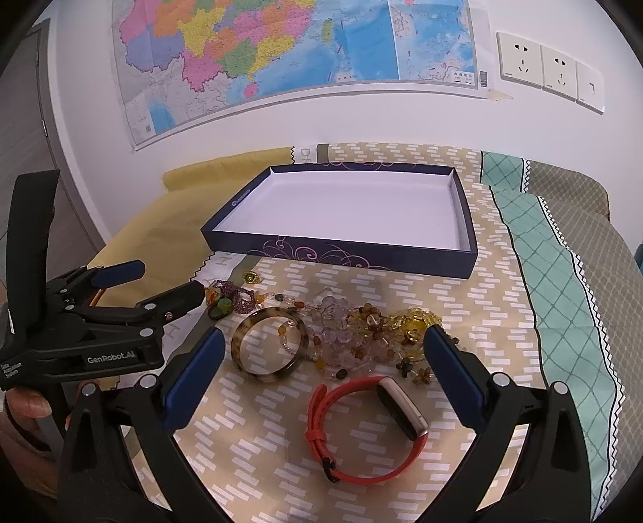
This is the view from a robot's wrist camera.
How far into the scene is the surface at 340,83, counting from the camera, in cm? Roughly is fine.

34 centimetres

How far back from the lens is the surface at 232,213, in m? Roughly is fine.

0.32 metres

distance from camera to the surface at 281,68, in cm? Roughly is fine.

35 centimetres

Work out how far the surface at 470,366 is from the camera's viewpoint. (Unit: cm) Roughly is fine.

7 centimetres

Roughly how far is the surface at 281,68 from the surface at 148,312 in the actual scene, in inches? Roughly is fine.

17 inches

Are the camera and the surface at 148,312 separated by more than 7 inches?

No

